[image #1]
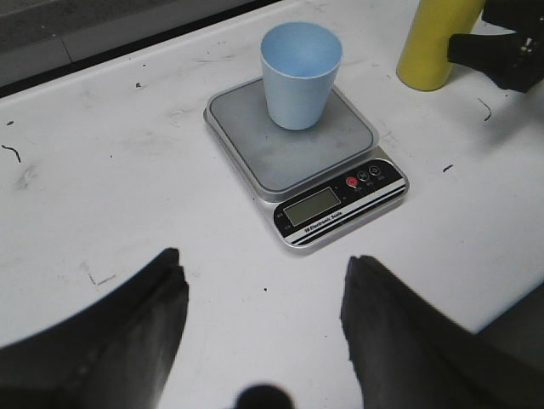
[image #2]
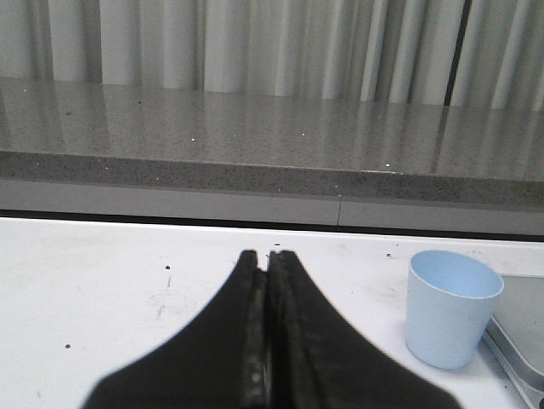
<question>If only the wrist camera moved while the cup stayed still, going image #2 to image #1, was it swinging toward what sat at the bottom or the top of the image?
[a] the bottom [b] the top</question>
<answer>[a] the bottom</answer>
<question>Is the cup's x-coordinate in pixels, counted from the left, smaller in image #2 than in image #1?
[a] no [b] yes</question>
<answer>[a] no</answer>
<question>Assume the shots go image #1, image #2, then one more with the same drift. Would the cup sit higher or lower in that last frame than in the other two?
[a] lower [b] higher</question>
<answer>[a] lower</answer>
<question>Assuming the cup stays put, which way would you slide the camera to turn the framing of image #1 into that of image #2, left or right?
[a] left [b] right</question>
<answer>[a] left</answer>
